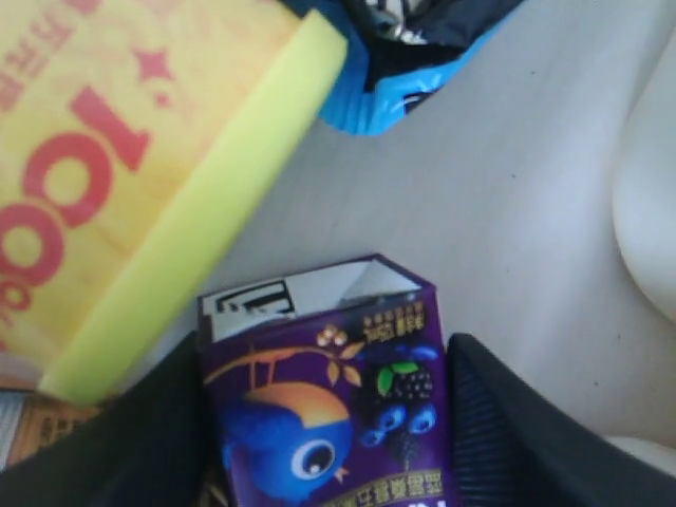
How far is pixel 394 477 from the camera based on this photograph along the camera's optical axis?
0.093m

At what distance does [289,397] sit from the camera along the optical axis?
0.088 m

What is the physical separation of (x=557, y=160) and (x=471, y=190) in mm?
26

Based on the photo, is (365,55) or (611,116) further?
(611,116)

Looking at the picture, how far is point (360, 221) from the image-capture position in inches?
5.19

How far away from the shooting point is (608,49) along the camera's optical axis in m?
0.140

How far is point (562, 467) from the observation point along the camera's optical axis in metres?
0.067

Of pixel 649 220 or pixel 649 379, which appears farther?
pixel 649 379

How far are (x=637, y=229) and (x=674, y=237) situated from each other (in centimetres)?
1.2

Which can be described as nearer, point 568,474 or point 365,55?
point 568,474

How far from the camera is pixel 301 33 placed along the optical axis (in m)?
0.063

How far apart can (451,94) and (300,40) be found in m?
0.077

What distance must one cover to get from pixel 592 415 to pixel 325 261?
9.5 centimetres

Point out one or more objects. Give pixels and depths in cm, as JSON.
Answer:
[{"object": "bin wall", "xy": [650, 211], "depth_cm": 13.0}, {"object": "small dark purple pack", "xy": [329, 424], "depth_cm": 9.0}]

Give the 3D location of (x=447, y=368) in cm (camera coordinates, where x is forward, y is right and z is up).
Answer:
(10.4, 2.2, -2.7)

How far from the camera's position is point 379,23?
0.089m

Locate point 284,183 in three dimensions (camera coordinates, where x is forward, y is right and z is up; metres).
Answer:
(0.125, -0.013, 0.012)

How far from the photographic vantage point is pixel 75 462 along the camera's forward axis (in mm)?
67
